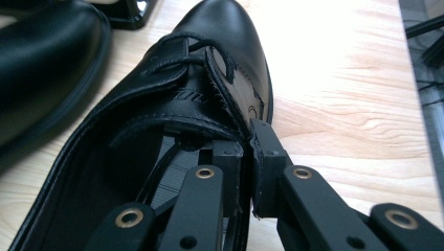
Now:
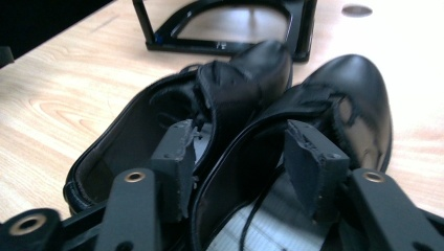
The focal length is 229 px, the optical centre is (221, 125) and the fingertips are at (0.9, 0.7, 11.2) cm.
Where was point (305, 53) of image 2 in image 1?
[138, 15]
